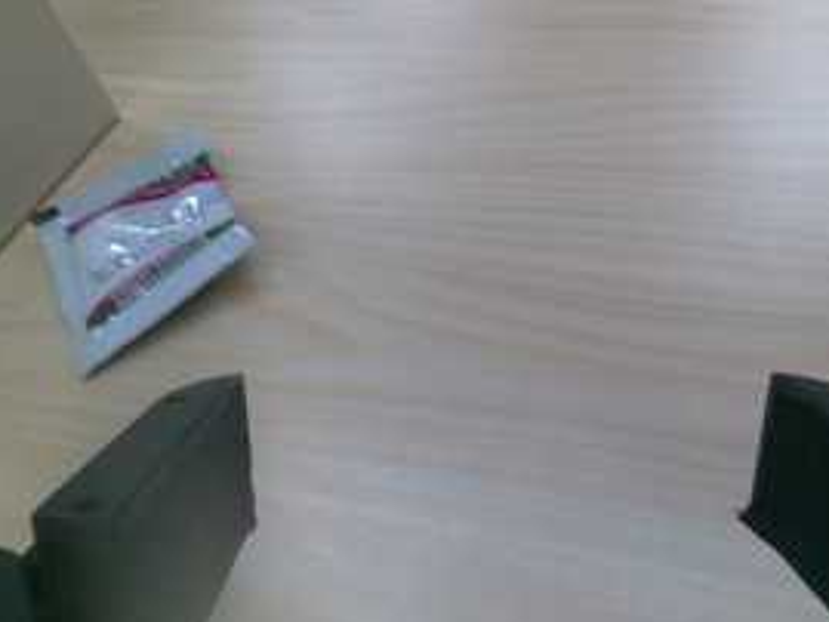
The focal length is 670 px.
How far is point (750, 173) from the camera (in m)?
0.217
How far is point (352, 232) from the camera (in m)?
0.230
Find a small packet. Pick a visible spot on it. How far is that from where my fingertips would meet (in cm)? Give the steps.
Where the fingertips would meet: at (495, 407), depth: about 11.2 cm
Small packet: at (149, 241), depth: about 22.5 cm
Forward = object depth - fingertip depth = 22.5 - 11.2 = 11.3 cm
Right of the fingertips: about -10.8 cm
Down from the fingertips: about -4.9 cm
Total distance = sqrt(forward^2 + right^2 + down^2) = sqrt(11.3^2 + (-10.8)^2 + (-4.9)^2) = 16.4 cm
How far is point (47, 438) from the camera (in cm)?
20.2
